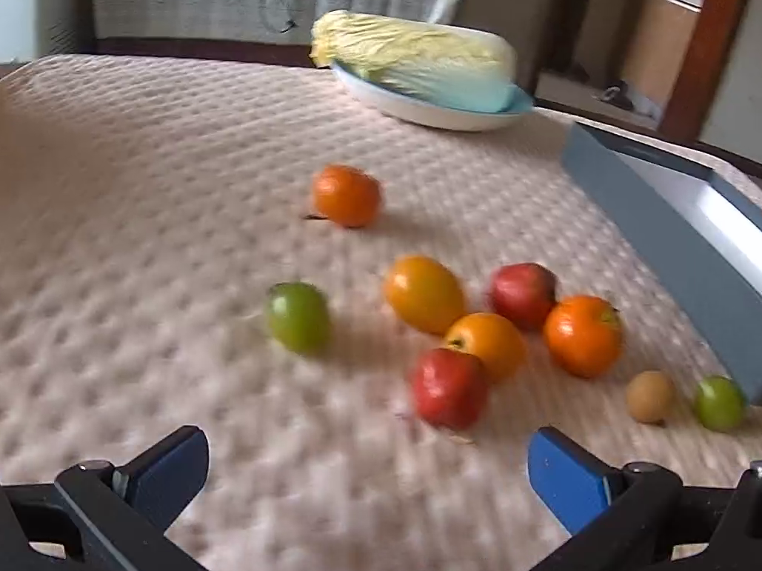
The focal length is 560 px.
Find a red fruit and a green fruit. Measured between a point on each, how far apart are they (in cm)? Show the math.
Red fruit: pixel (451, 387), depth: about 20.4 cm
Green fruit: pixel (295, 313), depth: about 22.4 cm
Difference across the image: about 6.7 cm
Depth difference = 22.4 - 20.4 = 2.0 cm
Total distance = sqrt(difference across the image^2 + depth difference^2) = sqrt(6.7^2 + 2.0^2) = 7.0 cm
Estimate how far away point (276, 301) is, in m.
0.23
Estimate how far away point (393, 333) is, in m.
0.26
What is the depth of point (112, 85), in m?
0.45
